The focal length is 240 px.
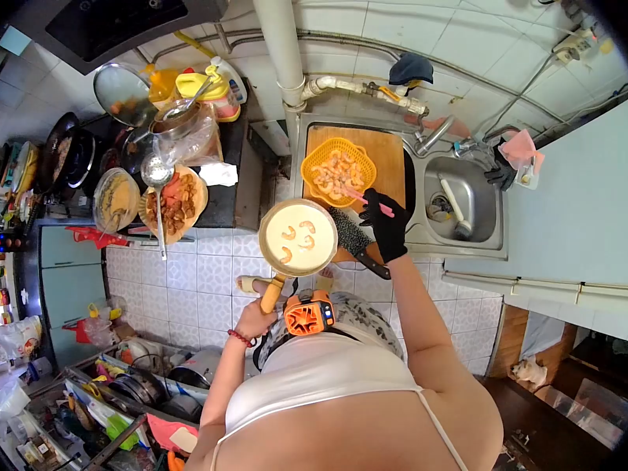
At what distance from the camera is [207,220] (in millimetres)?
674

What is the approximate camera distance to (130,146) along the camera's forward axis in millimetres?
659

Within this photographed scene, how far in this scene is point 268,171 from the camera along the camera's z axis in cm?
130.7

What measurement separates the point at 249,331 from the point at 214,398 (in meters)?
0.16

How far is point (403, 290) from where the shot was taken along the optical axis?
1.429 ft

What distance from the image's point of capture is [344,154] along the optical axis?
0.63 m

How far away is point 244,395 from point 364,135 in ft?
2.28

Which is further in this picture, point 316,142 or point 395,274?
point 316,142

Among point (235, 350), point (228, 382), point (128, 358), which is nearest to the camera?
point (228, 382)

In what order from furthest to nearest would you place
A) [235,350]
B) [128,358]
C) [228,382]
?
[128,358]
[235,350]
[228,382]

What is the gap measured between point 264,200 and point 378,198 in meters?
0.93

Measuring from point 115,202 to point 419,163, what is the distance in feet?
3.44

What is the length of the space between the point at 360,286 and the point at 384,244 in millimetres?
988

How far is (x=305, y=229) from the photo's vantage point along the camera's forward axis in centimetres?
60.2

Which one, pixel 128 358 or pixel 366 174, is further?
pixel 128 358

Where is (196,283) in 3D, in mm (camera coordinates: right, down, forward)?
(-747, 304, 1385)

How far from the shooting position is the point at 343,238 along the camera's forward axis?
0.62 meters

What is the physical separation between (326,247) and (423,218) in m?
0.32

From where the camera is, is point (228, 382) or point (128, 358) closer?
point (228, 382)

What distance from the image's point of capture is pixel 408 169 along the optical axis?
687 mm

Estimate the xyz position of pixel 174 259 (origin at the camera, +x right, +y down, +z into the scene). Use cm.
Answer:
(-92.6, 15.5, 140.9)

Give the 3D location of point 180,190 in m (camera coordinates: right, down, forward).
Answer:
(-0.404, -0.140, 0.647)

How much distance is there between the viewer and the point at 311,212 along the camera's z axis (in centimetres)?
59.8
